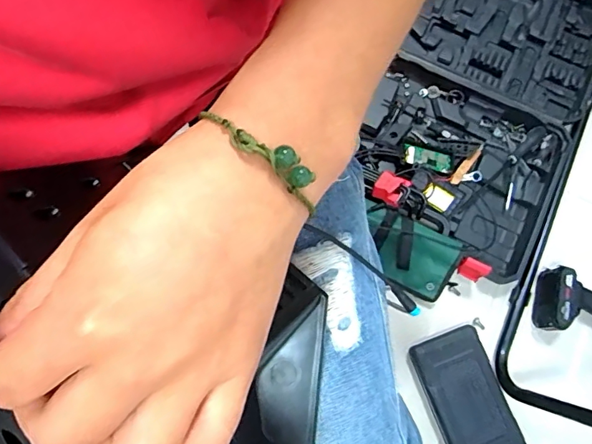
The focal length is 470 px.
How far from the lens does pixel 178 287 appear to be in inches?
5.68

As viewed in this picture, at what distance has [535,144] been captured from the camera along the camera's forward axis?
2.861ft

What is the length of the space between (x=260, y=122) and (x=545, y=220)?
0.814 metres

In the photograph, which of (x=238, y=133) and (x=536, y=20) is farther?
(x=536, y=20)

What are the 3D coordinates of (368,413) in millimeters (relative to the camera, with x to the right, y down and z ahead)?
(50, 132, 325)

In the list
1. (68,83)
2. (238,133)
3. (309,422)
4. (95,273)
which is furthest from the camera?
(309,422)

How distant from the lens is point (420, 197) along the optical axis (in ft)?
2.644

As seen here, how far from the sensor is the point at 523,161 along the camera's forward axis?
0.872 meters

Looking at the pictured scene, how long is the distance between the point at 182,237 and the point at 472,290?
77.4cm

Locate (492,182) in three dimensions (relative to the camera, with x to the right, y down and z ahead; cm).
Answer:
(36.6, -7.4, 87.7)

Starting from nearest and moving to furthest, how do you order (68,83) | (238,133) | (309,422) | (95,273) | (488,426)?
(95,273), (238,133), (68,83), (309,422), (488,426)

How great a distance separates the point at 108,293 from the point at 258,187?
0.060 metres

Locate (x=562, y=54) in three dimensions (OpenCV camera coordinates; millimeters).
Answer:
(532, -334, 939)

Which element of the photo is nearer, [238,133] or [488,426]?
[238,133]

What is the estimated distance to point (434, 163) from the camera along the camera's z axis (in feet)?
2.784

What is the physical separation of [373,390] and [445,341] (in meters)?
0.498

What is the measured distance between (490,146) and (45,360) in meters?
0.893

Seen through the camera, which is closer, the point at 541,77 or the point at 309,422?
the point at 309,422

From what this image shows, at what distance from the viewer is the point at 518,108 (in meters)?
0.891

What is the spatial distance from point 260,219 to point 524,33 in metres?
0.985

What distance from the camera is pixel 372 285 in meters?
0.367

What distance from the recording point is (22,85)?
0.239 m

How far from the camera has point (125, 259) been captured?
139 mm
